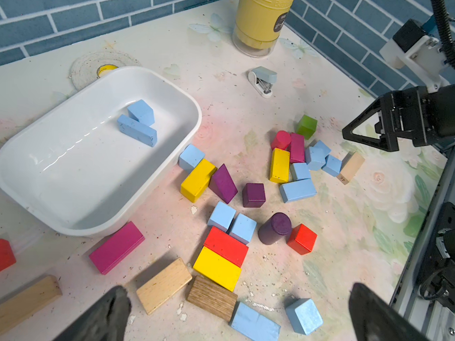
Which way to the pink brick seen at (x=127, y=239) from the tool tip, left or right? Use a full sentence.
To bring the tool in line with the pink brick seen at (x=127, y=239), nudge it left.

left or right of the gripper, the white tray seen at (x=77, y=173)? Use a full sentence.
To reach the white tray, the hand has to go left.

Tool tip moves 10 centimeters along its heading. Still short of the pink brick seen at (x=127, y=239) afterwards?
yes

